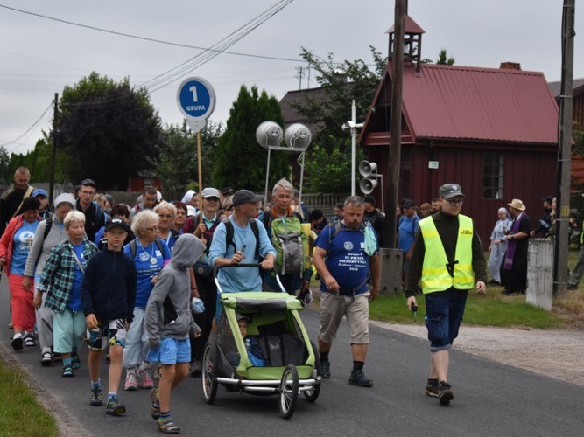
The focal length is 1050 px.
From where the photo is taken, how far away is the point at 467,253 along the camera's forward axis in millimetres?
9822

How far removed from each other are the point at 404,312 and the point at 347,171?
79.1 feet

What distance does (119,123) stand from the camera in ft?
230

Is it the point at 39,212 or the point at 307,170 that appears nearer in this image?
the point at 39,212

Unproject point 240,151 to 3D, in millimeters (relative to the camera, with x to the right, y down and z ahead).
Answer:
(-2155, -2794, 43935)

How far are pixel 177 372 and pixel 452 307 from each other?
9.22ft

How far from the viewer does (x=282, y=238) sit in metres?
10.5

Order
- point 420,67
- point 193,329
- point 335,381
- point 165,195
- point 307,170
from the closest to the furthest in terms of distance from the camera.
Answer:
point 193,329 < point 335,381 < point 420,67 < point 307,170 < point 165,195

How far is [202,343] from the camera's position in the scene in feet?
35.8

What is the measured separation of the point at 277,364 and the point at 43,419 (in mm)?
2272

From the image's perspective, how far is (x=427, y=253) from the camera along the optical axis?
32.3ft

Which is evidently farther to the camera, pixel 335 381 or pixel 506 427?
pixel 335 381

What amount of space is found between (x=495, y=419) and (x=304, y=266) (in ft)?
8.67

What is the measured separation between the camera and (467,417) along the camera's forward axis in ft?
29.5

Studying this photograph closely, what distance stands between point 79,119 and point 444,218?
205 feet

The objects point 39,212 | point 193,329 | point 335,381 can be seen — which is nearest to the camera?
point 193,329

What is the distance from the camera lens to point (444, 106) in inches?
1426

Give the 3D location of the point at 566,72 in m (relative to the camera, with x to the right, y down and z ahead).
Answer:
(4.73, -2.52, 18.13)

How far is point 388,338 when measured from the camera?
1423 centimetres

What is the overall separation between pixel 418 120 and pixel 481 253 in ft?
84.5

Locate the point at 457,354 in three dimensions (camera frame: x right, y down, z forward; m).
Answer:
(2.04, 1.68, 13.02)

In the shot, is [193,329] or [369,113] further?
[369,113]

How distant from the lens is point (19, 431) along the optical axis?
7529mm
